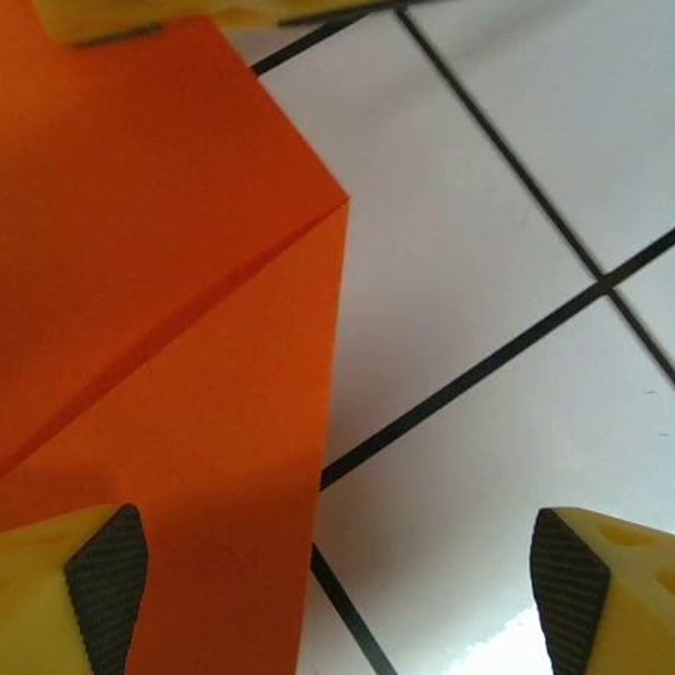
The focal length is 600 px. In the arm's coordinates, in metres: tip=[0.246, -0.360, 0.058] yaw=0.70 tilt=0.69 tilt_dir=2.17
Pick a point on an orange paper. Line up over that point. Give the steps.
Orange paper: pixel (97, 234)
Spot straight below the gripper: (320, 506)
Gap right in the picture ≈ -0.041 m
Gap up in the picture ≈ 0.048 m
Picture right, in the arm's axes = (cos(yaw), sin(yaw)) = (cos(0.70), sin(0.70)) = (0.765, 0.644)
Picture up, in the arm's axes = (-sin(yaw), cos(yaw)) = (-0.644, 0.765)
Move = gap right * picture right + gap up * picture up = -0.041 * (0.765, 0.644) + 0.048 * (-0.644, 0.765) = (-0.062, 0.010) m
Goal = tip + move = (0.246, -0.360) + (-0.062, 0.010) = (0.184, -0.350) m
Distance to move = sqrt((-0.062)^2 + 0.010^2) = 0.063 m
Lined up before moving (within 0.02 m)? 0.063 >= 0.02, so no
